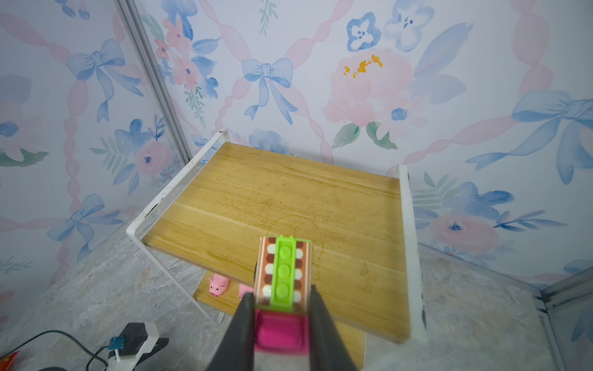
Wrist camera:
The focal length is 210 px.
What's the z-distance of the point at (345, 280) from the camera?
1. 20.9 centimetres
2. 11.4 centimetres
1
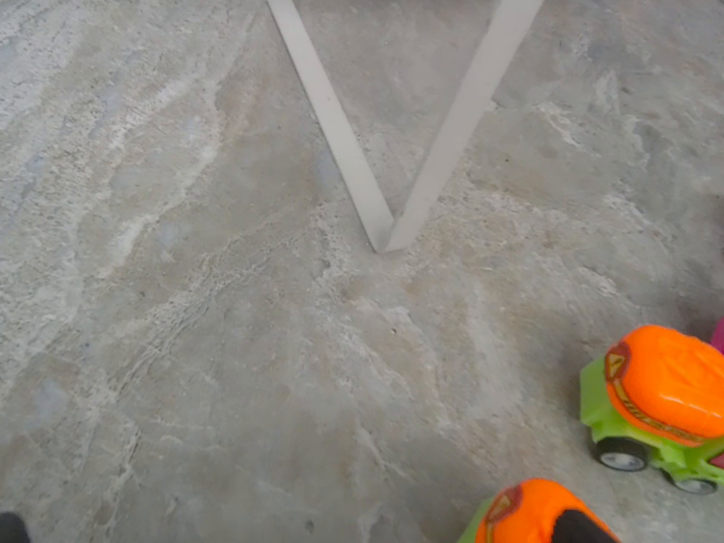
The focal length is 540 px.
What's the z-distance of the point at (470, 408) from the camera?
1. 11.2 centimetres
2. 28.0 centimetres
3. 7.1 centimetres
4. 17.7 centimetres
4
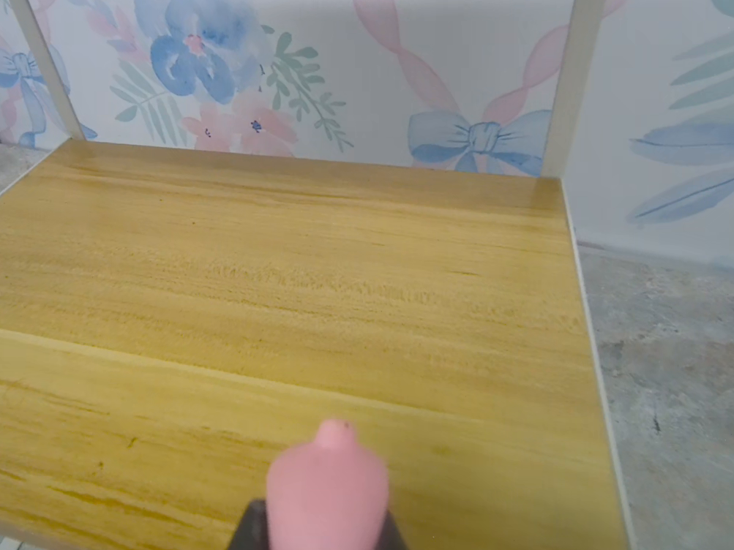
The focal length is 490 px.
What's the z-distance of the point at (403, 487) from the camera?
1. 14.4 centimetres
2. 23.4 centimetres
1
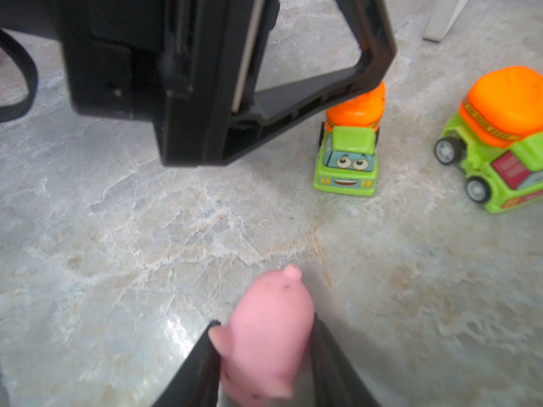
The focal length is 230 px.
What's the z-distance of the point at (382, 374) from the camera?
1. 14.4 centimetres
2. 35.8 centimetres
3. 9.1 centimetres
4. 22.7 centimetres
3
